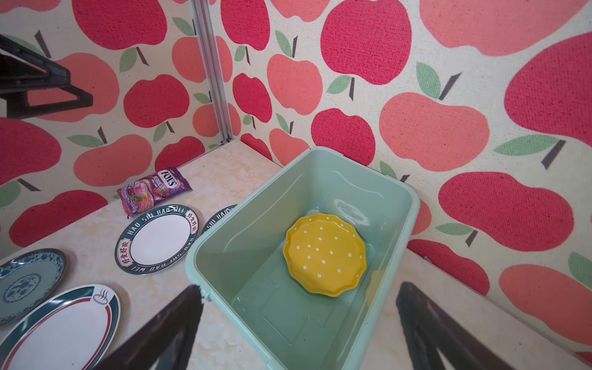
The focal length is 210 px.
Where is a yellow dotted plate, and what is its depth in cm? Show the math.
Pixel: (325, 247)
Edges: (284, 246), (366, 262)
Size in the image = √((366 - 284)² + (262 - 246)²) = 84 px
Real size ≈ 19.4 cm
Distance from the camera = focal length × real size / size in the image = 210 × 19.4 / 84 = 48.5 cm
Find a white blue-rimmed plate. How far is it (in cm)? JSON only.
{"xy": [62, 337], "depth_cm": 37.5}
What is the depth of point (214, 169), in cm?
71.3
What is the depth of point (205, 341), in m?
0.381
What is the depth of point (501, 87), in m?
0.316
